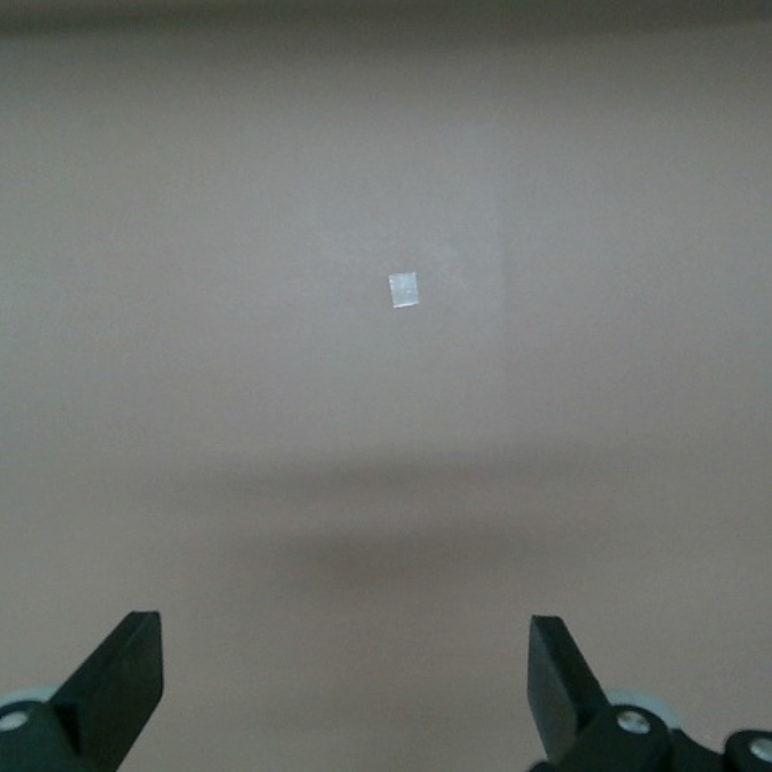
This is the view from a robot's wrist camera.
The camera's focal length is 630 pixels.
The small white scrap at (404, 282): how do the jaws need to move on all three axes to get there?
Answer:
Right by 2.6cm, up by 12.8cm, forward by 42.7cm.
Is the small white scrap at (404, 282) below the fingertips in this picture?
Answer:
No.
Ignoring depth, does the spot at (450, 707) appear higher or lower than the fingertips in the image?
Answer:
Lower.
